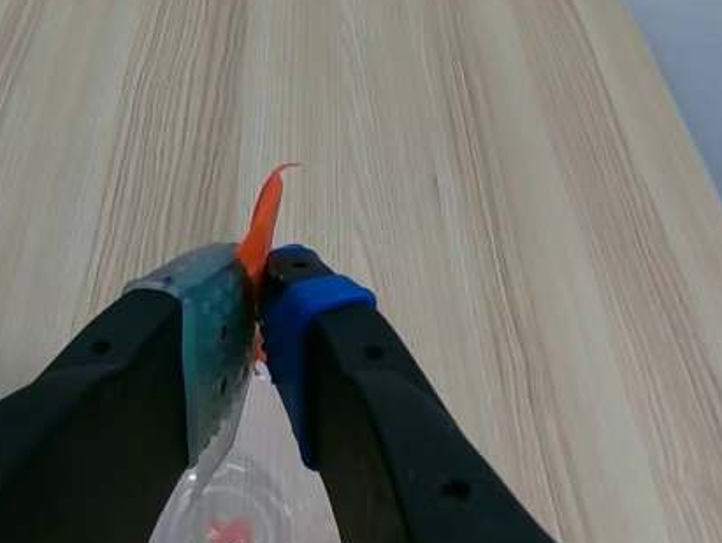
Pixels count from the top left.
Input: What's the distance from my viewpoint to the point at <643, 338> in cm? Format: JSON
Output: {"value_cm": 45.6}
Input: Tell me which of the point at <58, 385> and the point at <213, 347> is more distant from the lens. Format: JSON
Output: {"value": "point at <213, 347>"}
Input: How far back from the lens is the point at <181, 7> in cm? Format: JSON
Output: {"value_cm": 51.1}
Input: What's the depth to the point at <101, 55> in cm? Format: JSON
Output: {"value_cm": 46.0}
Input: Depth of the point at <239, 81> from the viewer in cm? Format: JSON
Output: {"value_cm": 48.3}
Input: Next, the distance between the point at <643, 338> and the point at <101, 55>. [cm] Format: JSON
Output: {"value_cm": 41.0}
